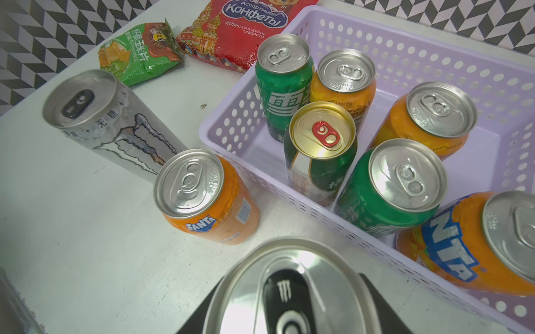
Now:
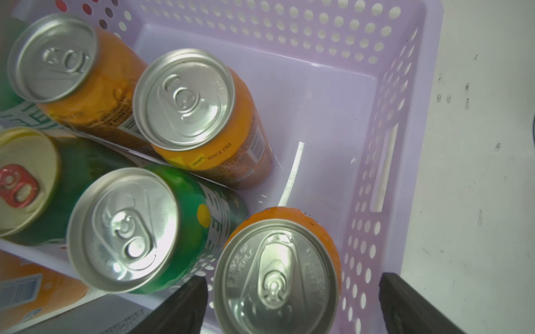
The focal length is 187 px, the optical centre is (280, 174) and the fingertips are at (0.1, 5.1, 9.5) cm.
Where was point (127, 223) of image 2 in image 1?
[410, 171]
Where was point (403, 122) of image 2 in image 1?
out of view
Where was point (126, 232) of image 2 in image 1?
[409, 176]
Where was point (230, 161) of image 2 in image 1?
[449, 156]
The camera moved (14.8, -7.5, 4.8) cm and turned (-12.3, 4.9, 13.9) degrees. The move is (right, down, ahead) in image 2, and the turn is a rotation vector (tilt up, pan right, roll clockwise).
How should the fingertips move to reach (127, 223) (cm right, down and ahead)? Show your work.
Match in image 1: (410, 171)
Lens distortion: small
Corrected for the turn = (410, 171) rotated by (12.3, -4.9, -13.9) degrees = (383, 102)
Shift in x = 383 - 127 = 256 px
Pixels from centre = 383 - 280 = 103 px
Depth = (focal length * move right - pixels from centre * move ahead) / shift = (187 * 14.8 - 103 * 4.8) / 256 = (2767.6 - 494.4) / 256 = 2273.2 / 256 = 8.9 cm
Right of the camera = (x - centre x) * depth / focal length = (127 - 280) * 8.9 / 187 = -7.3 cm
Down from the camera = (y - centre y) * depth / focal length = (223 - 174) * 8.9 / 187 = 2.3 cm
Offset = (right, down, depth) - fingertips = (-7.3, 2.3, 8.9) - (0.1, 5.1, 9.5) = (-7.4, -2.8, -0.6) cm
Would closing now pinch that exact spot? no
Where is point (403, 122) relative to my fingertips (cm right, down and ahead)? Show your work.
Match in image 1: out of view, so can't triangulate
Depth by eye: about 13.8 cm
Right of the camera: about 9.1 cm
Down from the camera: about -3.6 cm
Offset = (right, down, depth) - fingertips = (9.1, -3.6, 13.8) - (0.1, 5.1, 9.5) = (9.0, -8.7, 4.3) cm
Would closing now pinch that exact spot? no
